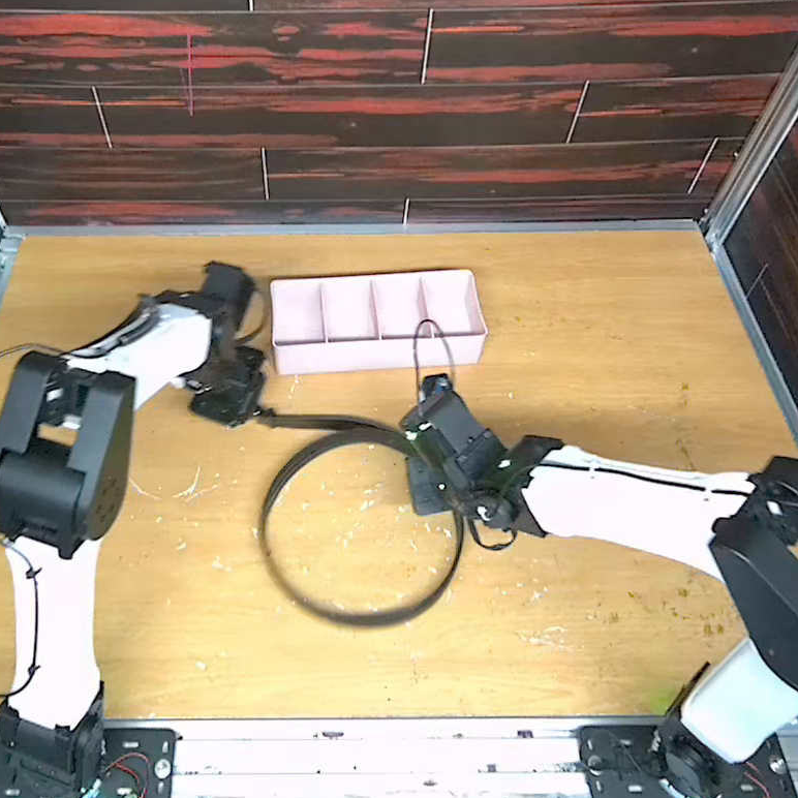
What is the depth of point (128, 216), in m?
1.24
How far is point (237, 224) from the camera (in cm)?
126.0
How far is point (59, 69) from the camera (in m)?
1.02
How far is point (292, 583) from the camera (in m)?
0.87
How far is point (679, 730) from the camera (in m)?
0.65
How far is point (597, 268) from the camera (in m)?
1.18
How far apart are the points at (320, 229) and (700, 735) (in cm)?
82.7
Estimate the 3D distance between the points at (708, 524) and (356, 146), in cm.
74.6
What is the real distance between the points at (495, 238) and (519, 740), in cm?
71.1
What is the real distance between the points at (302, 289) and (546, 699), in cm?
60.2
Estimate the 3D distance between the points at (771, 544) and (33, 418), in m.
0.50
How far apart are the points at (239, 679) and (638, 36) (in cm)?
93.3
